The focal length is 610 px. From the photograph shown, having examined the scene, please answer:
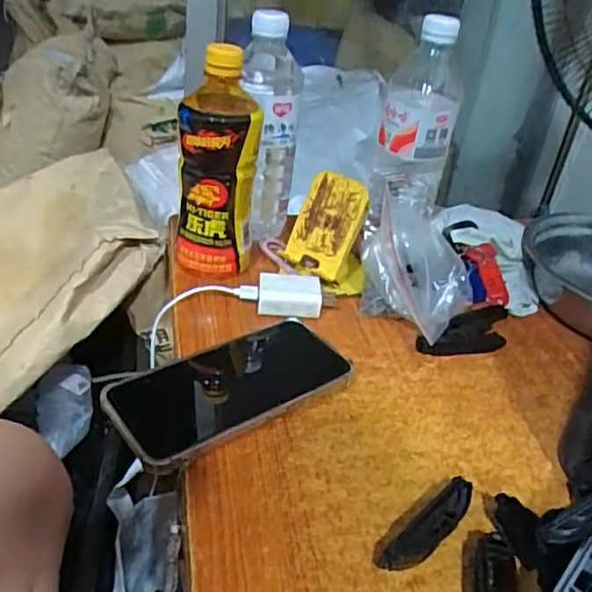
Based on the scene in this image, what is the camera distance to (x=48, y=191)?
30.18 inches

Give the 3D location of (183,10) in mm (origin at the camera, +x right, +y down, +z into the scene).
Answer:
(-287, -727, 1547)

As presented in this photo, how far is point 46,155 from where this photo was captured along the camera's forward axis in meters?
1.26

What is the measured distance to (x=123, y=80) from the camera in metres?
1.40

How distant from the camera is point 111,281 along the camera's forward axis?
0.68m

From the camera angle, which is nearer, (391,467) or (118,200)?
(391,467)

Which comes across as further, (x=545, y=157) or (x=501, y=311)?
(x=545, y=157)

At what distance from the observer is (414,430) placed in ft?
1.38

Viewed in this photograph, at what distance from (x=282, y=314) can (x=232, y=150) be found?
0.14m

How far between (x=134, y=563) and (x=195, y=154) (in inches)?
19.08

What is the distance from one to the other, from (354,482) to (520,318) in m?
0.26

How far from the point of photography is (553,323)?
1.838ft

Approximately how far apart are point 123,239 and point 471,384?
1.306 feet

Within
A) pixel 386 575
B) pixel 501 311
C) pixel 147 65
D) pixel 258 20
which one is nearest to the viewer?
pixel 386 575

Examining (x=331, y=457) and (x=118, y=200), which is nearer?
(x=331, y=457)

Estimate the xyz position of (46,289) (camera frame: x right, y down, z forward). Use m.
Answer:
(-0.306, -0.008, 0.748)

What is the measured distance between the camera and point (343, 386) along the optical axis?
1.451 feet

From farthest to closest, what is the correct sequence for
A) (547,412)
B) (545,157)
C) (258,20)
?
(545,157) > (258,20) > (547,412)

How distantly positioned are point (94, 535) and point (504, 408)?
1.643ft

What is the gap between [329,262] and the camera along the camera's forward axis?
549mm

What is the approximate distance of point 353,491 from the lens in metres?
0.37

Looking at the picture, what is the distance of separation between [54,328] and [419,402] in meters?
0.39

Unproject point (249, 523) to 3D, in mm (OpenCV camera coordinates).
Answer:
(-27, 129, 345)
